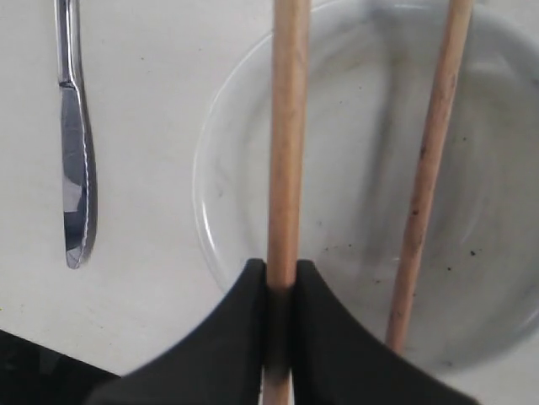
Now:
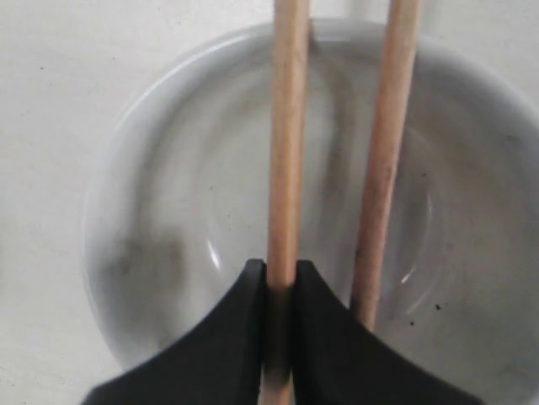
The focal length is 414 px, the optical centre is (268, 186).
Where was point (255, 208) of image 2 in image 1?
[317, 171]
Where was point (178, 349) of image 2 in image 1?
on the gripper
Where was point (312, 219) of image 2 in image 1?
[366, 180]
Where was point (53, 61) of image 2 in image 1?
[153, 50]
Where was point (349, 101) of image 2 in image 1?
[402, 76]
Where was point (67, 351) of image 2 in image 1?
[151, 297]
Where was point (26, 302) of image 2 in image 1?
[119, 254]
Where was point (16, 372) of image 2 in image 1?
[105, 316]
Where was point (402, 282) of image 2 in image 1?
[442, 233]
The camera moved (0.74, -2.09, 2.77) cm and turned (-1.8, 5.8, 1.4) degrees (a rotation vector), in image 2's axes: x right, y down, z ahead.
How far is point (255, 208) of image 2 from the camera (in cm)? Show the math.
Match in image 1: (317, 171)
Lens distortion: small
Corrected for the turn = (317, 171) rotated by (1.8, -5.8, -1.4) degrees = (274, 157)
Shift in y = 157 - 208 = -51 px
Pixels from centre = 157 - 186 = -29 px
Depth = (focal length * move down - pixels from centre * move ahead) / shift = (414 * (-2.09) - (-29) * 2.77) / (-51) = (-865.26 - (-80.33)) / (-51) = -784.93 / (-51) = 15.4 cm
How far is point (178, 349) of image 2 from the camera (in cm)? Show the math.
Match in image 1: it moves with the camera, so can't triangulate
Estimated depth ~ 7.0 cm
